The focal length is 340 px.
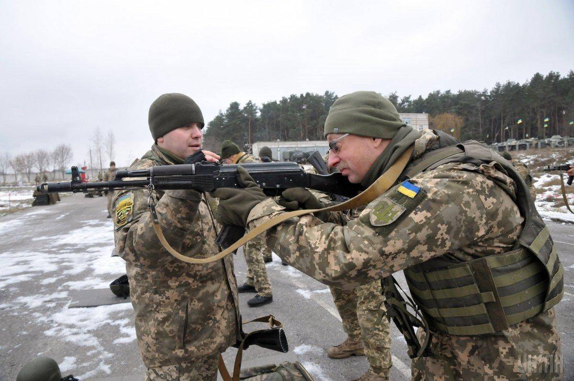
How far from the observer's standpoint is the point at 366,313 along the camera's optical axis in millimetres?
3051

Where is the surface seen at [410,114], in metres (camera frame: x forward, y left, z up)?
(49.12, -17.94, 11.11)

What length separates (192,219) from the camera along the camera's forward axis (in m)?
1.82

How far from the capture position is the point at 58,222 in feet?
44.4

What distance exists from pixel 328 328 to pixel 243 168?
3054mm

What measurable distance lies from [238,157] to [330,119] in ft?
15.1

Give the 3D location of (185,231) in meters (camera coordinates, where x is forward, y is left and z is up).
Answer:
(1.83, 0.55, -0.22)

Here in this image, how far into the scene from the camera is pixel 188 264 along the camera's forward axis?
83.0 inches

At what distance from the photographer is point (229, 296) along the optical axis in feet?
7.41

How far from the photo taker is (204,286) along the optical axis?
84.2 inches

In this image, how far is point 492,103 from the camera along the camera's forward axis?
5131 centimetres

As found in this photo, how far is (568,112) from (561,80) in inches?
177

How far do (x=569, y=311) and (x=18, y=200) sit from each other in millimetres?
30413

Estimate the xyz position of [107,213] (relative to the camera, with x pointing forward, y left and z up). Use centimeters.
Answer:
(1497, 792, -104)

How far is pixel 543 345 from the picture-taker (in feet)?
4.80

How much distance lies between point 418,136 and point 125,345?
3.96 metres

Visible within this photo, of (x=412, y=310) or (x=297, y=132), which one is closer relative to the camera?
(x=412, y=310)

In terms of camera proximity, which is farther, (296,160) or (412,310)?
(296,160)

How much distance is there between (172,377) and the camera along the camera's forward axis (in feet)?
6.68

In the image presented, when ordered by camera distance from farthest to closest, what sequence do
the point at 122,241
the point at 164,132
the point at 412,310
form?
the point at 412,310
the point at 164,132
the point at 122,241

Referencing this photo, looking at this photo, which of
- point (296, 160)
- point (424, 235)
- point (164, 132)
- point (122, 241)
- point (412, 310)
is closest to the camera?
point (424, 235)

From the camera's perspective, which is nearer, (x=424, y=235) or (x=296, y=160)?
(x=424, y=235)

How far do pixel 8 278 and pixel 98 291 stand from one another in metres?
2.31
